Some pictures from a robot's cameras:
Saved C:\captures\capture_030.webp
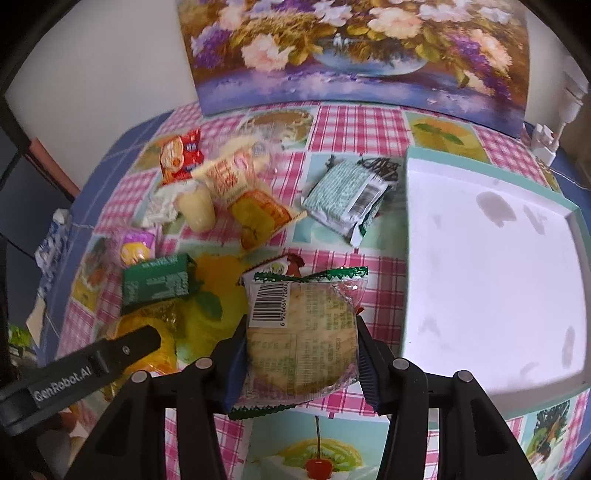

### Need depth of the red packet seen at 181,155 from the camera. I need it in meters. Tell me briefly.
About 0.246 m.

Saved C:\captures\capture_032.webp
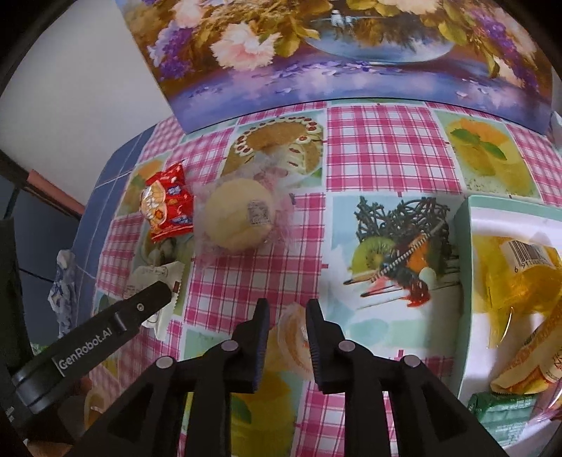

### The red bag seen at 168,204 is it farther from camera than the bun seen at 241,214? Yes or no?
yes

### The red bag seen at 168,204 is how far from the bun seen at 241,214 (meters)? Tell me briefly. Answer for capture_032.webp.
About 0.110 m.

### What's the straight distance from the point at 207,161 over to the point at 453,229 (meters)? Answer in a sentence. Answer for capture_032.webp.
I get 0.274 m.

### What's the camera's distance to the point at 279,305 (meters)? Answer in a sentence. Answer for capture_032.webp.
It's roughly 0.158 m from the lens.

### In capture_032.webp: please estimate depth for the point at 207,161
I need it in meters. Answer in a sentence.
The depth is 0.247 m.

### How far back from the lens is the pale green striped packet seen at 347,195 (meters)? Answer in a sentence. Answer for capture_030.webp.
The camera is 0.176 m from the pale green striped packet seen at 347,195.

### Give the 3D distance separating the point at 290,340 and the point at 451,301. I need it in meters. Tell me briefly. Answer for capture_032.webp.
Roughly 0.121 m.

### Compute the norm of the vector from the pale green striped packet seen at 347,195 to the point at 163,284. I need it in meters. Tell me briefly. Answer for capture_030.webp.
approx 0.173 m

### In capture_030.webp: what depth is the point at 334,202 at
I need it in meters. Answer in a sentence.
I'd say 0.176 m.

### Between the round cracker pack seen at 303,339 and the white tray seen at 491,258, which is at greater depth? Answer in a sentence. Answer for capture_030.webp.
The farther one is the white tray.

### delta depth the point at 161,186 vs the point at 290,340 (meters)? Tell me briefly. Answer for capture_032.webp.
by 0.049 m

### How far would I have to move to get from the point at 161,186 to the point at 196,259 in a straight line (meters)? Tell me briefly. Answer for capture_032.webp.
Best guess: 0.088 m.

